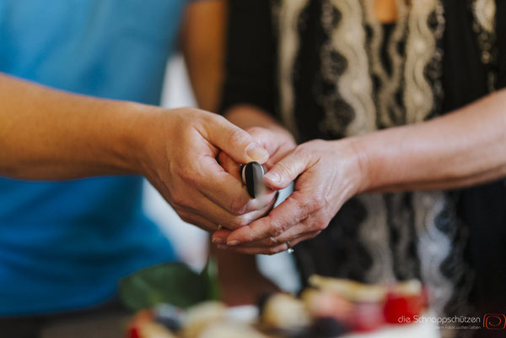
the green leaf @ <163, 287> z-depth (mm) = 678
